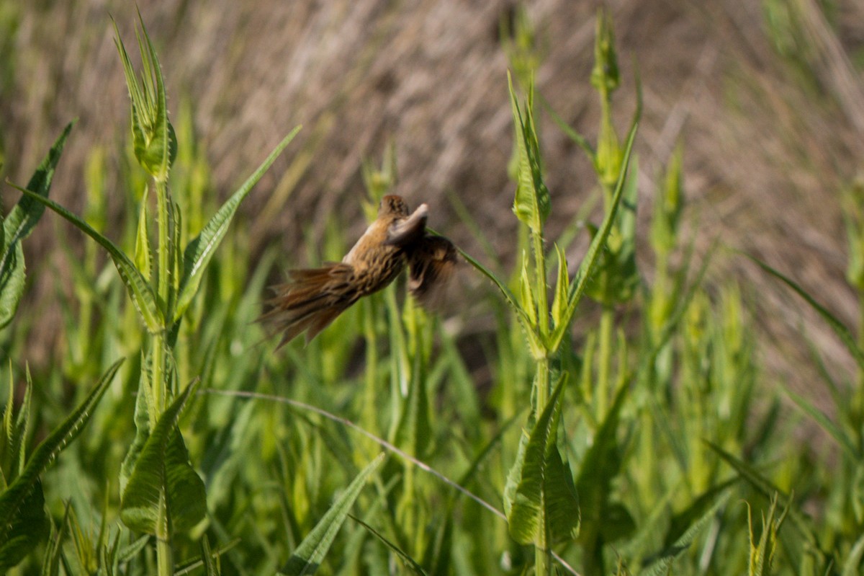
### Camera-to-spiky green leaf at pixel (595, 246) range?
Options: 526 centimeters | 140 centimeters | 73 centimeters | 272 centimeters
73 centimeters

